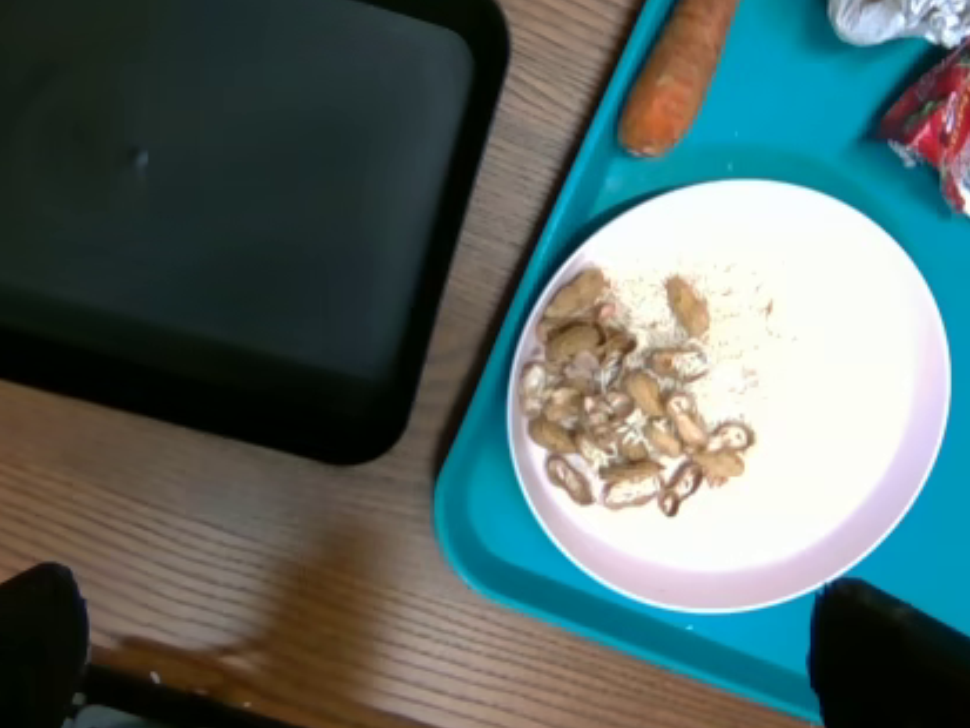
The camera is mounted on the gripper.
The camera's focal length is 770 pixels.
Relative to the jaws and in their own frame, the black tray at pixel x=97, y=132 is fourteen centimetres to the left, one centimetre up and twenty-four centimetres forward.
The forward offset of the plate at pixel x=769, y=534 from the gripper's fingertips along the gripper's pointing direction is twenty centimetres.
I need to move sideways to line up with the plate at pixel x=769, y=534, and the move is fourteen centimetres to the right.
